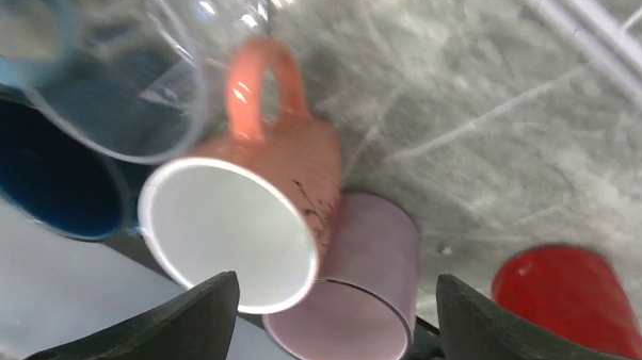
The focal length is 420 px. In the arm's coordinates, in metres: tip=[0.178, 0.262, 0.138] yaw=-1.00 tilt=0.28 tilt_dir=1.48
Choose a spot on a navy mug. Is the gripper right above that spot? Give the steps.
Navy mug: pixel (79, 191)
Spot straight below the gripper: (390, 124)
Gap right in the picture ≈ -0.179 m
Gap up in the picture ≈ -0.032 m
Picture right, in the arm's axes = (cos(yaw), sin(yaw)) = (cos(-1.00), sin(-1.00)) = (0.540, -0.841)
Picture up, in the arm's axes = (-sin(yaw), cos(yaw)) = (0.841, 0.540)
Move = gap right × picture right + gap up × picture up = -0.179 × (0.540, -0.841) + (-0.032) × (0.841, 0.540) = (-0.124, 0.133) m
Target = tip + move = (0.178, 0.262) + (-0.124, 0.133) = (0.054, 0.395) m
Length of the move = √((-0.124)² + 0.133²) = 0.182 m
Lined up (within 0.02 m)? 0.182 ≥ 0.02, so no
